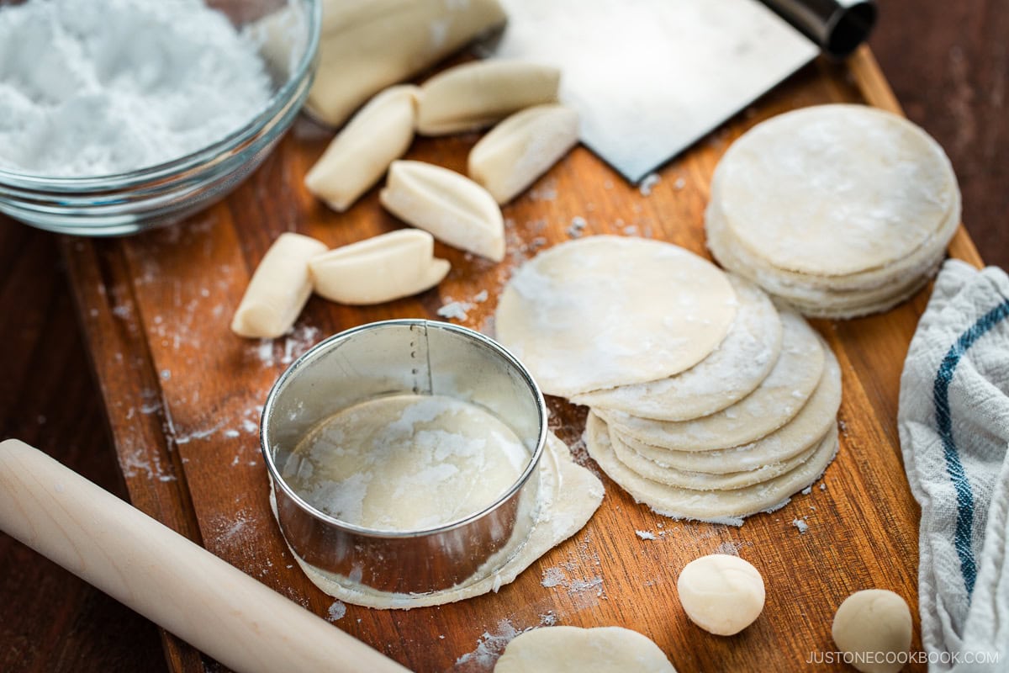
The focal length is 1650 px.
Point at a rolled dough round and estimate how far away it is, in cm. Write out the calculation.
Pixel: (612, 313)
Edges: (495, 325), (736, 301)
Size in the image = √((736 − 495)² + (325 − 301)²) = 242 px
True size ≈ 8.5 cm
Distance = focal length × true size ÷ size in the image = 1650 × 8.5 ÷ 242 = 58.0 cm
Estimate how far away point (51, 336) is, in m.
0.644
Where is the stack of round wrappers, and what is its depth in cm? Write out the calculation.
Pixel: (677, 375)
Edges: (520, 269), (822, 472)
Size in the image = √((822 − 520)² + (472 − 269)²) = 364 px
True size ≈ 12.4 cm
Distance = focal length × true size ÷ size in the image = 1650 × 12.4 ÷ 364 = 56.2 cm
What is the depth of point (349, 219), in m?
0.643
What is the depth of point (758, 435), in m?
0.546
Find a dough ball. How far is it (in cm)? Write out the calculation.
Pixel: (721, 593)
Edges: (679, 577), (762, 610)
Size in the image = √((762 − 679)² + (610 − 577)²) = 89 px
True size ≈ 2.8 cm
Distance = focal length × true size ÷ size in the image = 1650 × 2.8 ÷ 89 = 51.9 cm
